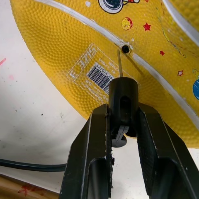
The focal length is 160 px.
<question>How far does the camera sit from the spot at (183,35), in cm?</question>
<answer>I'd estimate 6.2 cm.</answer>
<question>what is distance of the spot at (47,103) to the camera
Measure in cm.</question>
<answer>The depth is 19.7 cm.</answer>
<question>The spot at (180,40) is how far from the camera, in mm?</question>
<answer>Its depth is about 67 mm.</answer>
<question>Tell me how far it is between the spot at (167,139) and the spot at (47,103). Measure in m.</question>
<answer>Straight line: 0.158 m.</answer>
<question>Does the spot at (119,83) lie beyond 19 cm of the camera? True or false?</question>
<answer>false</answer>
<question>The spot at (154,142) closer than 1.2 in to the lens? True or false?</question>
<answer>false</answer>
